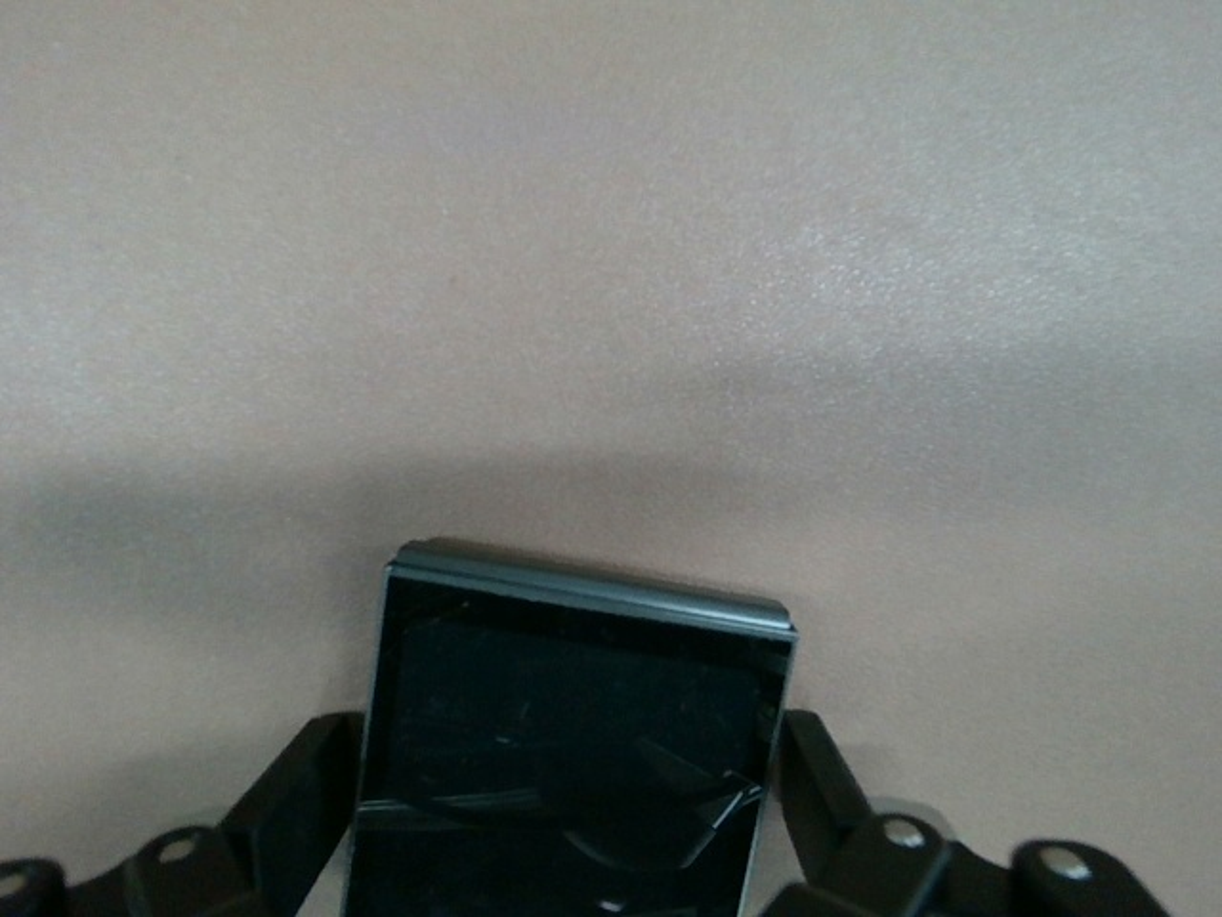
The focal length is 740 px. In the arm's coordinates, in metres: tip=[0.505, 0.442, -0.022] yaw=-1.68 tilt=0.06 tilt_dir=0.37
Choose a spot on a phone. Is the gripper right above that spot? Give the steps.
Phone: pixel (571, 747)
Going straight down, the gripper lands at: (566, 730)
Offset right in the picture ~ 0.004 m
Offset up in the picture ~ 0.012 m, after correcting for the viewing angle (in raw pixels, the point is below the landing spot)
Picture right, in the arm's axes = (cos(yaw), sin(yaw)) = (cos(-1.68), sin(-1.68)) = (-0.109, -0.994)
Picture up, in the arm's axes = (-sin(yaw), cos(yaw)) = (0.994, -0.109)
Move = offset right * picture right + offset up * picture up = 0.004 * (-0.109, -0.994) + 0.012 * (0.994, -0.109) = (0.011, -0.005) m
New position = tip + move = (0.505, 0.442) + (0.011, -0.005) = (0.516, 0.437) m
Distance to move = sqrt(0.011**2 + (-0.005)**2) = 0.012 m
Lined up (within 0.02 m)? 0.012 < 0.02, so yes
